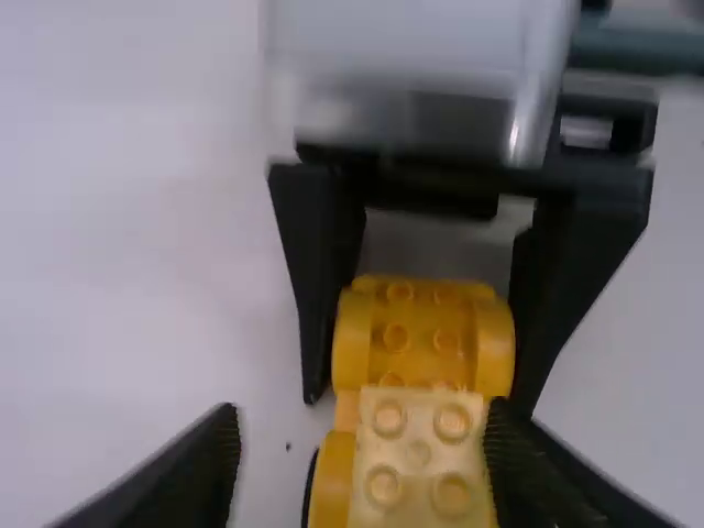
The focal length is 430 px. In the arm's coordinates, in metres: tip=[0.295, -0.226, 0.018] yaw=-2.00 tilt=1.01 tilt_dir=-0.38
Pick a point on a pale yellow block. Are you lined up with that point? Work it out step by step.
Pale yellow block: at (418, 453)
Going straight down, the gripper lands at: (368, 437)
Gap right in the picture ≈ 0.012 m
Gap up in the picture ≈ -0.003 m
Picture right, in the arm's axes = (cos(yaw), sin(yaw)) = (cos(-2.00), sin(-2.00)) = (-0.416, -0.909)
Picture up, in the arm's axes = (-sin(yaw), cos(yaw)) = (0.909, -0.416)
Move = gap right * picture right + gap up * picture up = 0.012 * (-0.416, -0.909) + (-0.003) * (0.909, -0.416) = (-0.008, -0.010) m
Target = tip + move = (0.295, -0.226) + (-0.008, -0.010) = (0.287, -0.236) m
Length of the move = sqrt((-0.008)^2 + (-0.010)^2) = 0.013 m
Lined up (within 0.02 m)? 0.013 < 0.02, so yes
